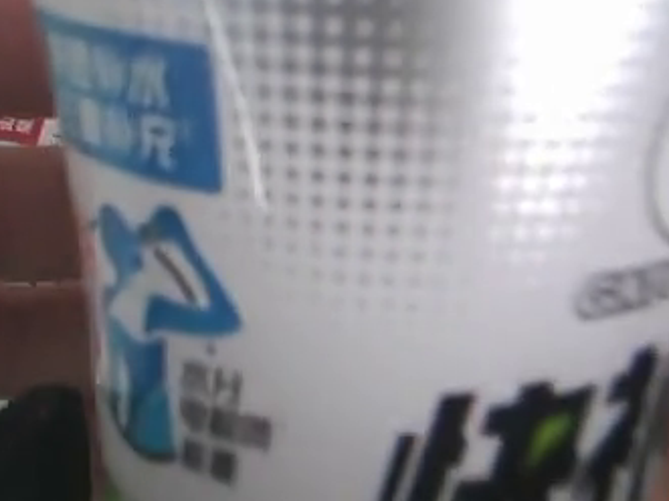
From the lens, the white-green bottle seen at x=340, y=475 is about 80 millimeters away.
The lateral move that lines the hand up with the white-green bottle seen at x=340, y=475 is 4 millimeters to the left.
